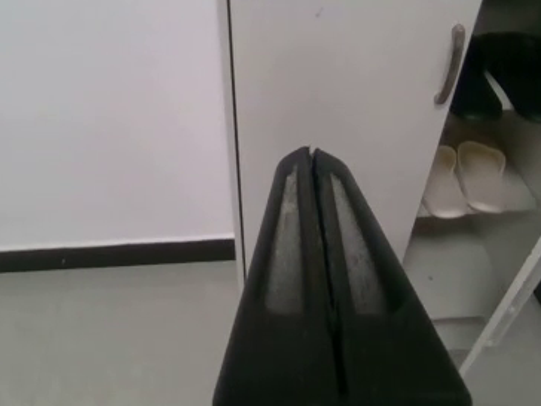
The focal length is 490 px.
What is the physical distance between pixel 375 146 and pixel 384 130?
2.7cm

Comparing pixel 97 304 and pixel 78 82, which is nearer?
pixel 78 82

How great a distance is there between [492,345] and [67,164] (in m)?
0.983

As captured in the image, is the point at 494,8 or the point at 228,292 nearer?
the point at 494,8

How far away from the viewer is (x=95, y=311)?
3.705 feet

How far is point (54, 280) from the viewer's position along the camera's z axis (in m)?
1.179

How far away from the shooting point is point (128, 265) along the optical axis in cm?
120.3

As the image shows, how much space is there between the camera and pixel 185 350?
107.4cm

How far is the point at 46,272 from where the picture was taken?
3.908 feet

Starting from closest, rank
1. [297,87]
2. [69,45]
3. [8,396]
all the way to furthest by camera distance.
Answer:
[297,87], [69,45], [8,396]

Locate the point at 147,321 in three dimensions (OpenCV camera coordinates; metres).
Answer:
(-0.279, 0.269, 1.115)

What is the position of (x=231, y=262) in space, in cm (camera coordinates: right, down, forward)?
(-9.9, 14.7, 121.8)

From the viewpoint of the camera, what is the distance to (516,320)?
113.4 centimetres

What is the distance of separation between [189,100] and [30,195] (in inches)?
16.53

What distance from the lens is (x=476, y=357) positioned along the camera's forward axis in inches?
41.63

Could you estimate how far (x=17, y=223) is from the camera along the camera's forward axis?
1.089 metres

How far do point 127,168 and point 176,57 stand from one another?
28.1 centimetres

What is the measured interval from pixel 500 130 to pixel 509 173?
9.2 centimetres

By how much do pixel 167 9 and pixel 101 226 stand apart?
54.7 centimetres

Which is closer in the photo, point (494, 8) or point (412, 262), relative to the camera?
point (494, 8)

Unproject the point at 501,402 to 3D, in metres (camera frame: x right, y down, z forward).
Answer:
(0.478, 0.413, 1.021)

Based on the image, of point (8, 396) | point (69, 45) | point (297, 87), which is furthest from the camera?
point (8, 396)

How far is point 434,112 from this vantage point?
0.591 meters
